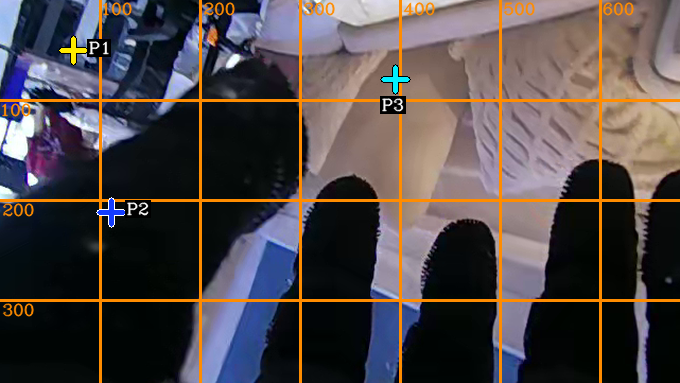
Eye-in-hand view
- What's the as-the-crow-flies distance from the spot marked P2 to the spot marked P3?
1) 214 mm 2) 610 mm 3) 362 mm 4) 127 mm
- 2) 610 mm
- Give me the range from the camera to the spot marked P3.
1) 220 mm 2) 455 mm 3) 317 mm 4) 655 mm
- 4) 655 mm
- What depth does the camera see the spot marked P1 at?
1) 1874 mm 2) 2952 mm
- 2) 2952 mm
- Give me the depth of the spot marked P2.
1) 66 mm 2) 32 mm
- 1) 66 mm
